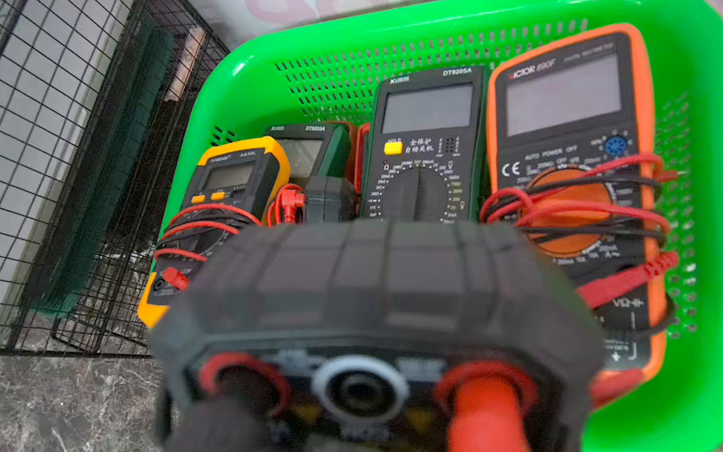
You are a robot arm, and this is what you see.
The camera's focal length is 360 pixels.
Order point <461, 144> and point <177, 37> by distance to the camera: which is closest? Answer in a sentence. Measured from the camera, the closer of point <461, 144> and point <177, 37> is point <461, 144>.
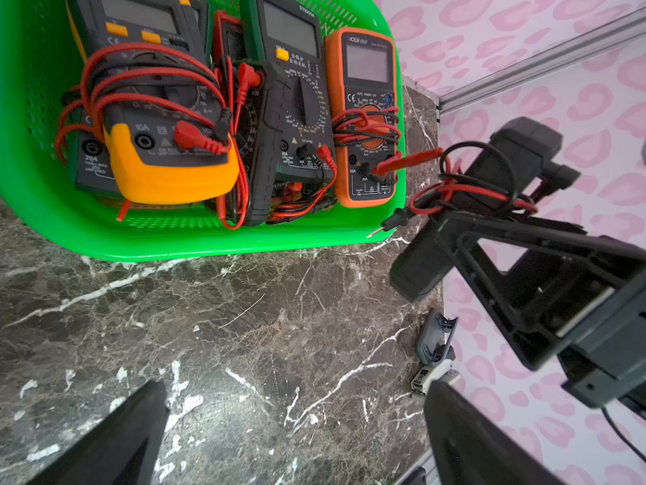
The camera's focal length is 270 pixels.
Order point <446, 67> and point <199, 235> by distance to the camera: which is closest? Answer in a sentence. Measured from the camera, the closer of point <446, 67> and point <199, 235> is point <199, 235>.
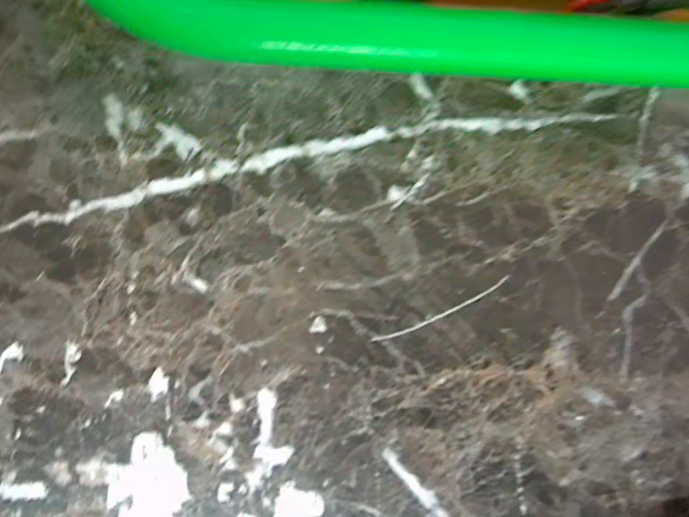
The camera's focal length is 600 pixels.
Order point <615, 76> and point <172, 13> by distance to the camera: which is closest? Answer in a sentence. Measured from the camera, the closer of point <615, 76> and point <172, 13> is point <172, 13>.
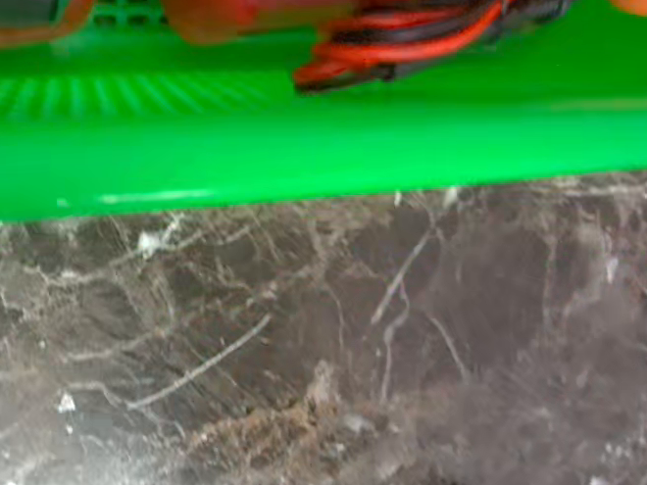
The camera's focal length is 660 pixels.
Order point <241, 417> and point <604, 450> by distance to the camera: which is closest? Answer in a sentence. Measured from the camera, the closer of point <241, 417> and point <604, 450> is point <241, 417>.
